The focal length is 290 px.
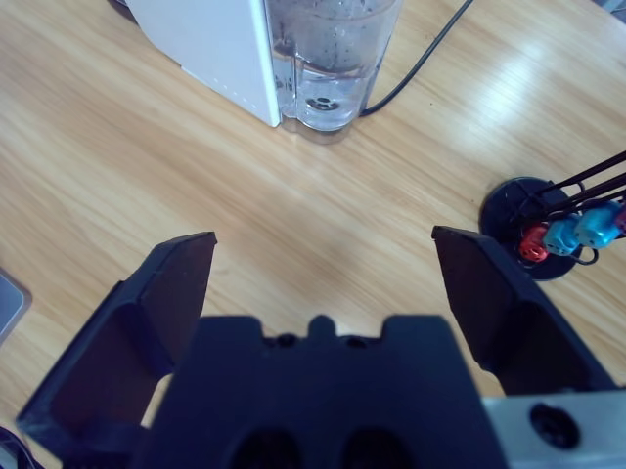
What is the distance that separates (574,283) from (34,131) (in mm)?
586

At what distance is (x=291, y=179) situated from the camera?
0.301m

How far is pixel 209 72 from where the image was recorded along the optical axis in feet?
0.932

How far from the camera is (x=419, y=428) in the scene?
41 millimetres

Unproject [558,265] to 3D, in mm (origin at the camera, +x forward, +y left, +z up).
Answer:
(293, -242, -18)

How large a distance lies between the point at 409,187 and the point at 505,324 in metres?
0.249

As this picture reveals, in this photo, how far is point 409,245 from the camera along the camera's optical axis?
0.971ft

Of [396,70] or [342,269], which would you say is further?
[396,70]

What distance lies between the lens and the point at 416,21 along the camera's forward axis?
0.346 metres

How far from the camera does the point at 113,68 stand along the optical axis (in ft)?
1.020

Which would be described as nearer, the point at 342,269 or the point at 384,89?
the point at 342,269

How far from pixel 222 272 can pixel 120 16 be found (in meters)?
0.324

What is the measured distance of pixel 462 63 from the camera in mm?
339

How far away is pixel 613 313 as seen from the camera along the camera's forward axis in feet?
0.972

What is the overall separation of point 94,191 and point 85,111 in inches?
3.62

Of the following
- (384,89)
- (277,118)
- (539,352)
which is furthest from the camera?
(384,89)

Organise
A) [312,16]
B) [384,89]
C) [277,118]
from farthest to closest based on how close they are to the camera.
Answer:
[384,89]
[277,118]
[312,16]

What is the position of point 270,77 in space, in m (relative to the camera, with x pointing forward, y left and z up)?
(0.239, 0.042, 0.141)

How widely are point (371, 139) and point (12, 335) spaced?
0.397m

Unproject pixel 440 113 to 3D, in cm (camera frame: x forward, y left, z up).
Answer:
(32.6, -13.4, 15.1)

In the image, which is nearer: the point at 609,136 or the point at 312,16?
the point at 312,16

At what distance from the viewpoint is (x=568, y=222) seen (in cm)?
22.8

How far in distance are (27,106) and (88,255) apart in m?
0.186
